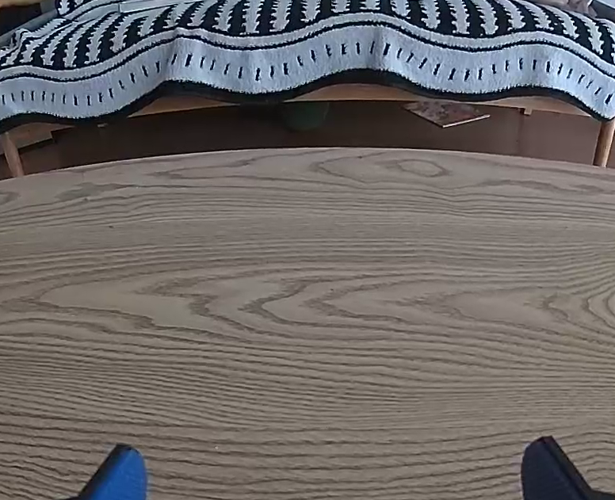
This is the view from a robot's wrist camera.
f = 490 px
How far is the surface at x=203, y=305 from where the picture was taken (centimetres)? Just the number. 29.8
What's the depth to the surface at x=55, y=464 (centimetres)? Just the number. 21.1
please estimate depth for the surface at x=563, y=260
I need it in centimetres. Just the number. 31.4
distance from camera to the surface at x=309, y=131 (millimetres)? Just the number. 1519
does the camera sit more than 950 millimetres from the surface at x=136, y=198 No
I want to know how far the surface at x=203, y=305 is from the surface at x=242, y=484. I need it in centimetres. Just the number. 12.5
